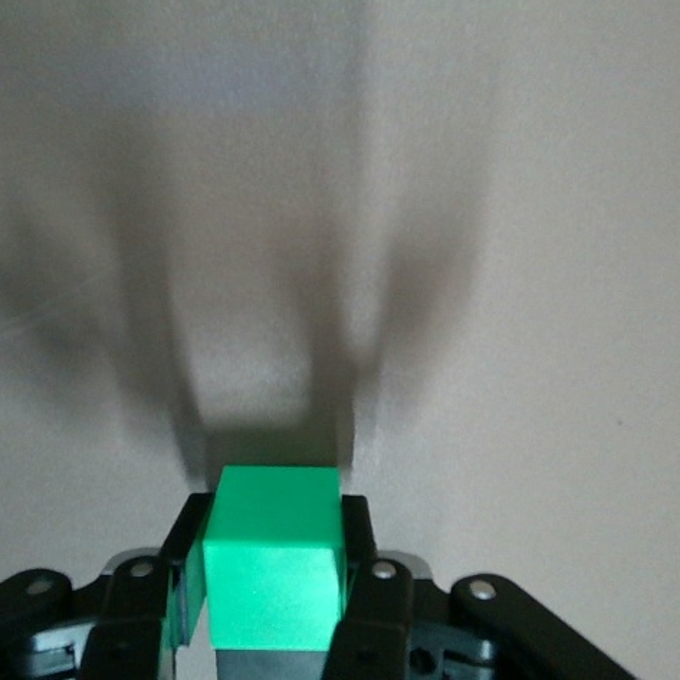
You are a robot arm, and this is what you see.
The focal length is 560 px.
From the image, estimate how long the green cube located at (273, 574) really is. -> The physical length of the green cube located at (273, 574) comes to roughly 5 cm.
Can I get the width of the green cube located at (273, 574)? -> To fit around the green cube located at (273, 574), the fingers should spread 3 cm.
